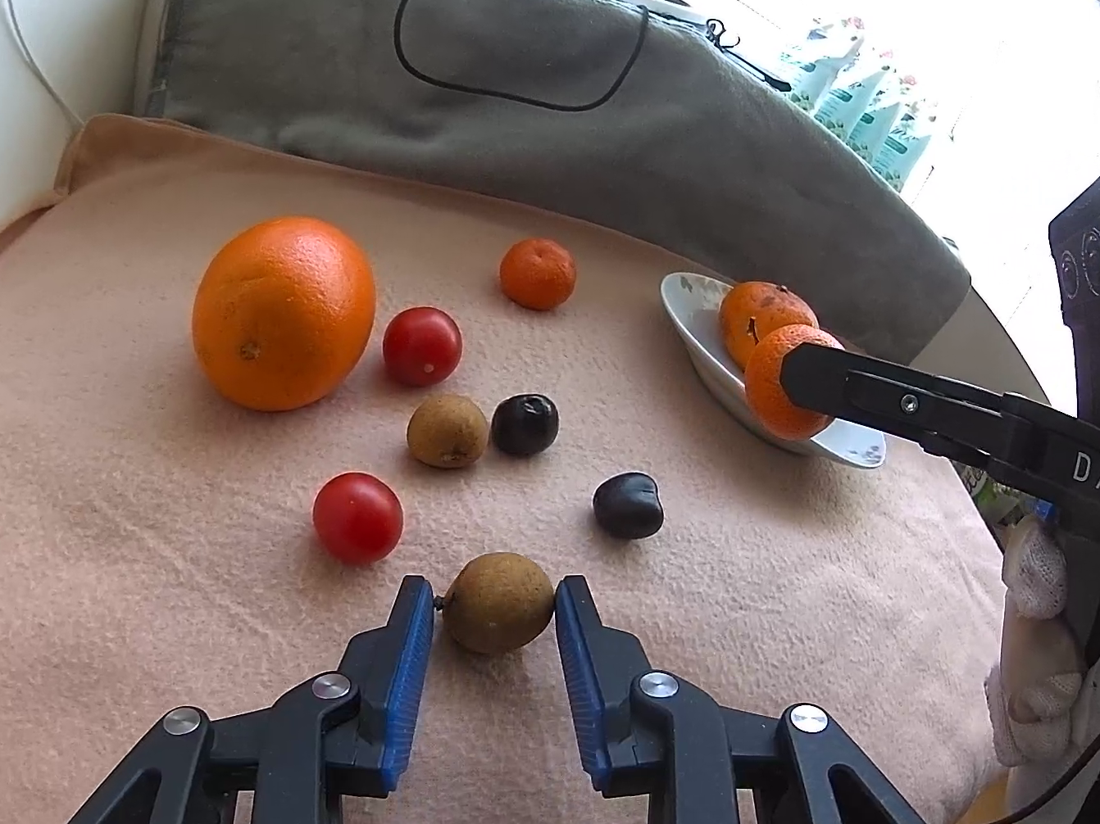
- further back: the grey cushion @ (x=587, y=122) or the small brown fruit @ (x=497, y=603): grey cushion
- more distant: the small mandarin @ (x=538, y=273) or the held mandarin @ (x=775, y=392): small mandarin
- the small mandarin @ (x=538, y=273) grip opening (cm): 4.2
